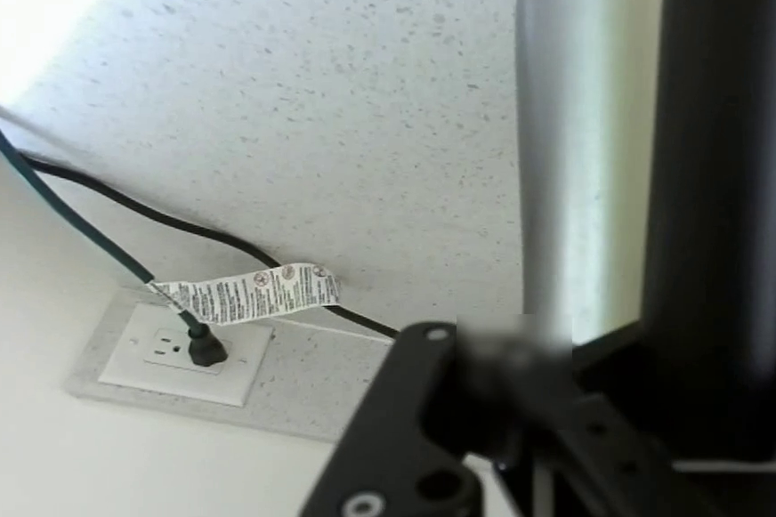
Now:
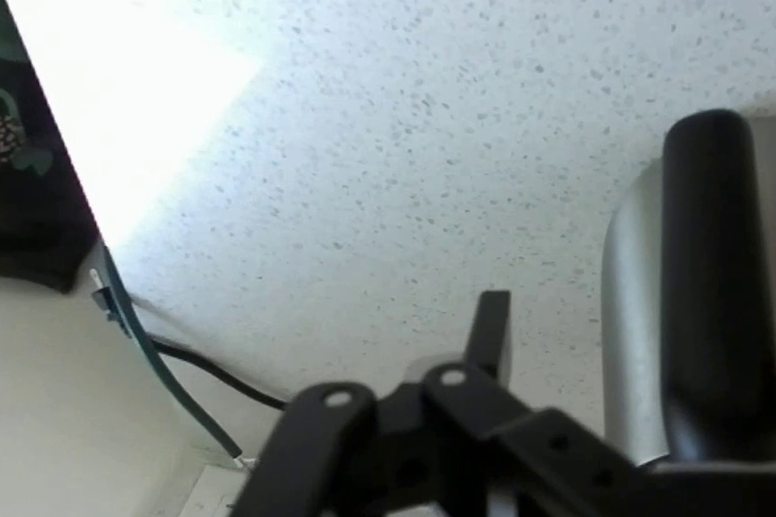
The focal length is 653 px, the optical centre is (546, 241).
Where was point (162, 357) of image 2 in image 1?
[41, 176]
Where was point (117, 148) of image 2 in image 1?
out of view
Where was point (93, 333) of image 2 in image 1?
[8, 180]
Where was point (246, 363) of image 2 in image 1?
[135, 179]
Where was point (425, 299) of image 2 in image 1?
[288, 75]
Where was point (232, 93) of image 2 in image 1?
out of view
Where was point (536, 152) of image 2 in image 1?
out of view
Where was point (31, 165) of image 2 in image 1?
out of view
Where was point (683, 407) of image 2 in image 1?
moved
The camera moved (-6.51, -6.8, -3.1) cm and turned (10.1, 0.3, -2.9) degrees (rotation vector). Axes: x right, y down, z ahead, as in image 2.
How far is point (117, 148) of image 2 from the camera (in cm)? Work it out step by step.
In image 1: out of view, so can't triangulate
Depth ≈ 34.3 cm
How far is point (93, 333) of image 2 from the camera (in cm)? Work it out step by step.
In image 1: (8, 180)
Lens distortion: small
Without the rotation = (8, 180) rotated by (-10.1, -0.3, 2.9) degrees = (6, 268)
Parallax in x = 6 − 93 = -87 px
Pixels from centre = 6 − 546 = -540 px
Depth = (focal length × move right − pixels from centre × move ahead) / parallax = (653 × (-6.51) − (-540) × (-3.1)) / (-87) = (-4251.03 − 1674) / (-87) = -5925.03 / (-87) = 68.1 cm
